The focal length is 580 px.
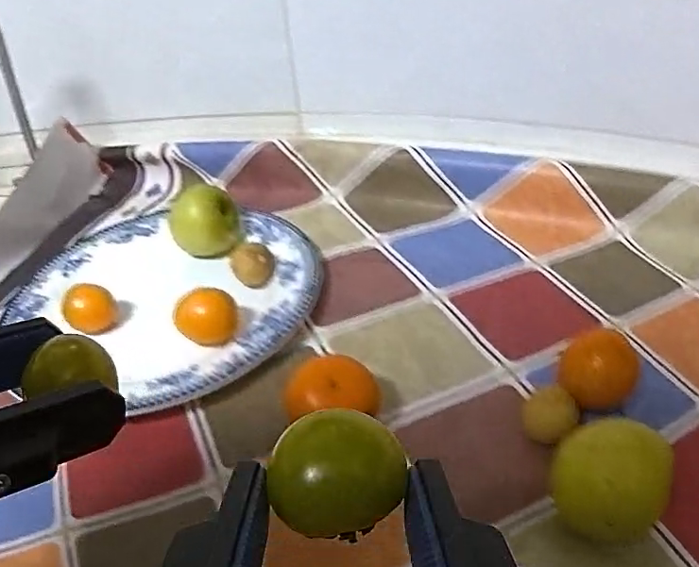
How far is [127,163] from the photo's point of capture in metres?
0.515

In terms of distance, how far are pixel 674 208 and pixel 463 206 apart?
0.515 ft

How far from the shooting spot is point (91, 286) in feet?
1.104

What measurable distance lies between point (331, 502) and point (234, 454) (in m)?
0.163

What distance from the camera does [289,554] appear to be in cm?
21.4

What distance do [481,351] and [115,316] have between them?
220 mm

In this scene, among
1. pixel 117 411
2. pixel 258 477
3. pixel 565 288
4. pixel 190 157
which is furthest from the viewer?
pixel 190 157

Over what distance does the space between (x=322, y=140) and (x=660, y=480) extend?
35.2cm

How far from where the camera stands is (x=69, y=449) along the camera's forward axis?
4.91 inches

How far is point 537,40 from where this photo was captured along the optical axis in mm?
375

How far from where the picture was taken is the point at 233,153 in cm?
47.1

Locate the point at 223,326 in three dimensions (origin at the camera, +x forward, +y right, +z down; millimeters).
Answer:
(312, -69, 23)

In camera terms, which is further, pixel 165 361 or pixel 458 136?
pixel 458 136

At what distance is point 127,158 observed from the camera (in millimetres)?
510

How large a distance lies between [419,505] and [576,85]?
0.372m

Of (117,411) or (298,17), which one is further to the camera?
(298,17)

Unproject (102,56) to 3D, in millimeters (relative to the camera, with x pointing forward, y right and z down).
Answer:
(487, -231, -219)

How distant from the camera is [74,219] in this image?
483mm

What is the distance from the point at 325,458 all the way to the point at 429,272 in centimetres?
26.6

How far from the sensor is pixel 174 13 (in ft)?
1.456

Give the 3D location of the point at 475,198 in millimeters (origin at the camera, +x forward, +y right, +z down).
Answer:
(418, 92, -63)

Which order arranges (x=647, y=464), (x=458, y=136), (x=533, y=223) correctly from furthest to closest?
(x=458, y=136), (x=533, y=223), (x=647, y=464)

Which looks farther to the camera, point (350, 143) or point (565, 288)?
point (350, 143)
